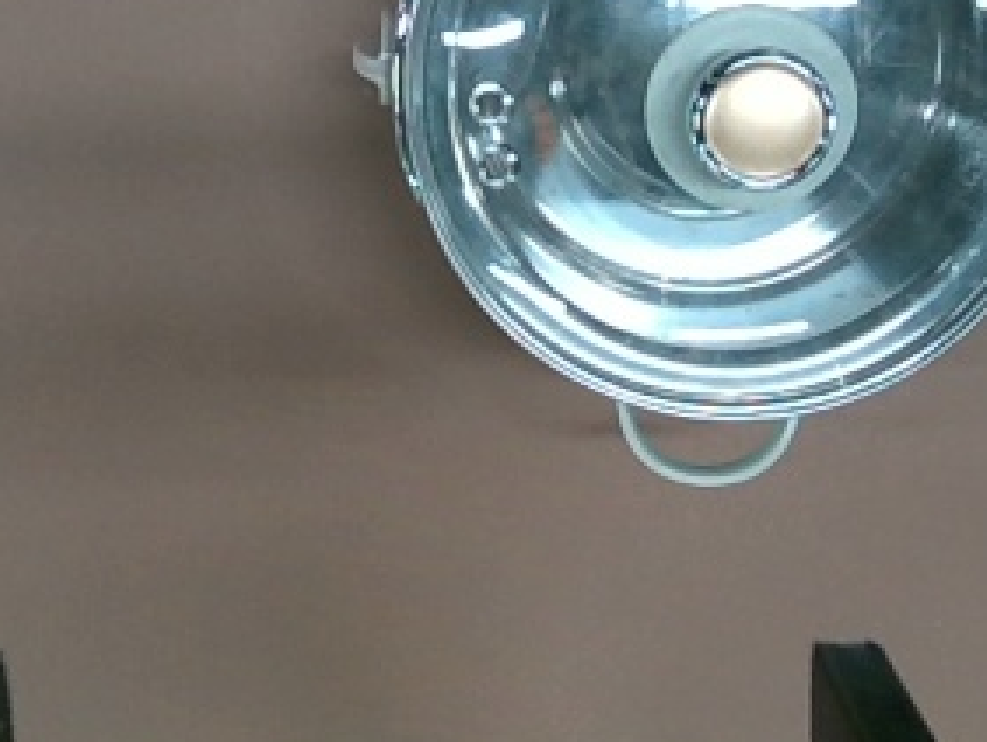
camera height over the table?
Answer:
0.610 m
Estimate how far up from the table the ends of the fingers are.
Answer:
0.461 m
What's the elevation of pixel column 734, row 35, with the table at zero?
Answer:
0.156 m
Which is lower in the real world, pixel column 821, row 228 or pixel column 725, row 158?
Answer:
pixel column 821, row 228
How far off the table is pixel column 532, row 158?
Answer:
0.088 m
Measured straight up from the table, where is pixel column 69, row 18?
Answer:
0.000 m
